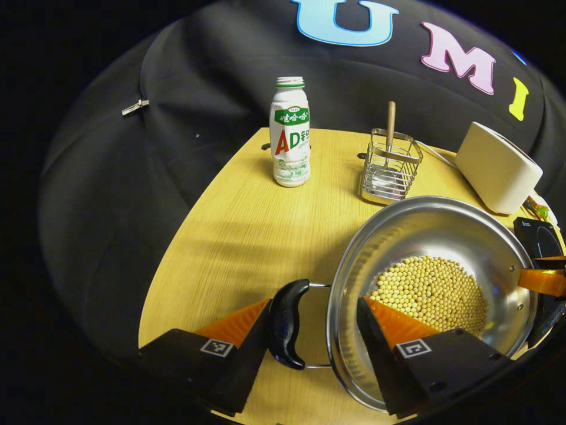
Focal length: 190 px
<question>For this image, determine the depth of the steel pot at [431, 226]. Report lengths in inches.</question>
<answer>That's 6.8 in.</answer>
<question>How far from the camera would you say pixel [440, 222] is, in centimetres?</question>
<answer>That's 16.7 cm.</answer>
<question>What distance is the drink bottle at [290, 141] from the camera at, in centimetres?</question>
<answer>About 24.3 cm from the camera.</answer>
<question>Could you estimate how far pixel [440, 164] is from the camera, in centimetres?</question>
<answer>Roughly 36.1 cm.</answer>
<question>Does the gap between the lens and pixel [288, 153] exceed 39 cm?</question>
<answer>No.</answer>
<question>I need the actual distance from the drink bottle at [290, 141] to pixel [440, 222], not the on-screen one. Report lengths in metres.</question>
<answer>Straight line: 0.226 m.</answer>
